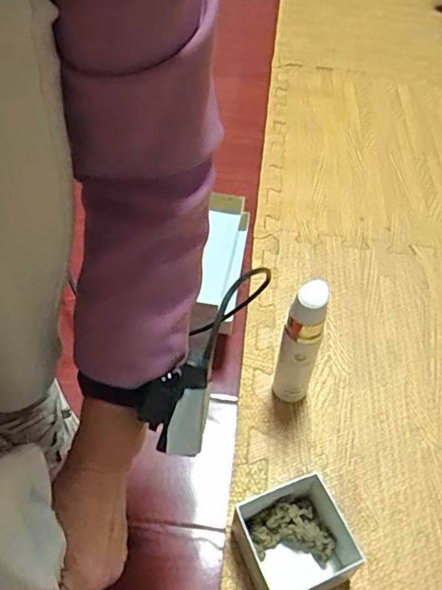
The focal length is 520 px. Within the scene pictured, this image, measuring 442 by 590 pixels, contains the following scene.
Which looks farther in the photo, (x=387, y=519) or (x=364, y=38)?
(x=364, y=38)

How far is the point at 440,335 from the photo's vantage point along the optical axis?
667 millimetres

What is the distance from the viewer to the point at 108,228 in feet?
1.15

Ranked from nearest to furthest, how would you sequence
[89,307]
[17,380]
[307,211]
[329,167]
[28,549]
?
[28,549]
[17,380]
[89,307]
[307,211]
[329,167]

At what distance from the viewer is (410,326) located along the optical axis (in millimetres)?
678

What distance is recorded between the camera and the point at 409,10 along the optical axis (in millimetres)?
1309

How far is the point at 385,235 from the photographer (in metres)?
0.79

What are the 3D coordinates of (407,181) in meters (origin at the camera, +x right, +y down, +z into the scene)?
(0.315, -0.192, 0.872)

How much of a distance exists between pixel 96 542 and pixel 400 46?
1.27 meters

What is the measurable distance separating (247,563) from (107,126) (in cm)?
40.5

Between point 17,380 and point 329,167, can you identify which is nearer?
point 17,380

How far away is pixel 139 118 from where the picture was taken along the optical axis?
29.1cm

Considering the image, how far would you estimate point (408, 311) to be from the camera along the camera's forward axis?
2.274 ft

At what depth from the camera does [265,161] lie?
2.964ft

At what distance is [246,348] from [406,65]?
0.88m

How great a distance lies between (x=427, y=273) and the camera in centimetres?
74.0

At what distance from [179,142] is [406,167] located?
27.21 inches

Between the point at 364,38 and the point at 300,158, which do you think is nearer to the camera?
the point at 300,158

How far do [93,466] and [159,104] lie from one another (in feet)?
0.81

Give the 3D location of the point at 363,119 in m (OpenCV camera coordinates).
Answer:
(0.272, -0.334, 0.990)

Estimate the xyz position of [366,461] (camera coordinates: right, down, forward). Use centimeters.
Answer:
(15.6, 17.9, 55.6)

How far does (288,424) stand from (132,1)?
45.8 cm

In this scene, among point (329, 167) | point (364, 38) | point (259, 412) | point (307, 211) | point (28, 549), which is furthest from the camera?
point (364, 38)
